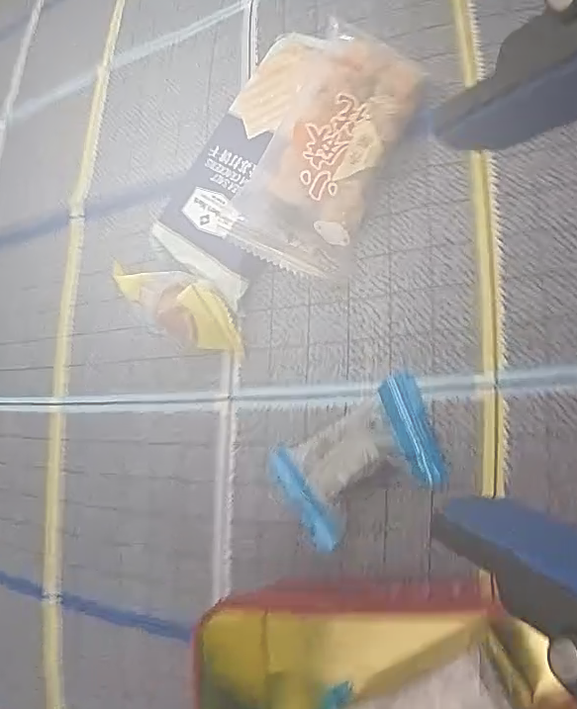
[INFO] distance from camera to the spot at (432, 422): 209 mm
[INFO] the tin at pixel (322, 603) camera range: 171 mm
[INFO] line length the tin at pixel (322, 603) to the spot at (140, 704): 149 mm
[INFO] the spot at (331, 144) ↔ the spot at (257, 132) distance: 47 mm
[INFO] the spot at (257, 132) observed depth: 250 mm
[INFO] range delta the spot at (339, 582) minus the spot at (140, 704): -39 mm
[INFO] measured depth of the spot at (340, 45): 214 mm
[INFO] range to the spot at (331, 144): 217 mm
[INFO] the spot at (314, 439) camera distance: 209 mm
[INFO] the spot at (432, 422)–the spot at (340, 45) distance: 146 mm
